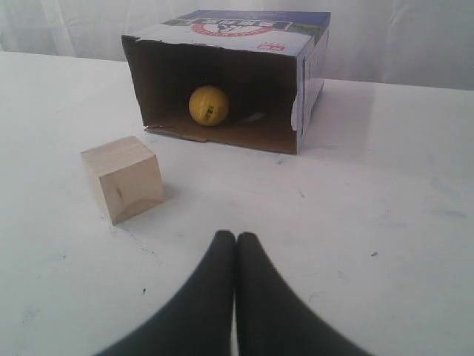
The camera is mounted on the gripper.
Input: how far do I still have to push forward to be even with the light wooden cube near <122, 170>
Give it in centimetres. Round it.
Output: 24
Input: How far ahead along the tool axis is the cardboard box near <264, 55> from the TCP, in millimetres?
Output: 338
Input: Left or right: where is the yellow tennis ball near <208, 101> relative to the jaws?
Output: left
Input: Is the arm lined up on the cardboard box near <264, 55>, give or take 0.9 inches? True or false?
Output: false
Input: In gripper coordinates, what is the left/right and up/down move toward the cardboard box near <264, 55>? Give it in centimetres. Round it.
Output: right by 4, then up by 4
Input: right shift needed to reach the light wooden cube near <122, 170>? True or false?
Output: false
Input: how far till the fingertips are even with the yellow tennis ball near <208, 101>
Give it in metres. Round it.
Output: 0.42
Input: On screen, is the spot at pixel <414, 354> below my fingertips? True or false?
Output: true
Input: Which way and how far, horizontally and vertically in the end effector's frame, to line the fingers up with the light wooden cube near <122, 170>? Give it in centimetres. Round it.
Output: left by 11, then down by 6
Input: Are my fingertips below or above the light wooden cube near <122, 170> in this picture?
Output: below
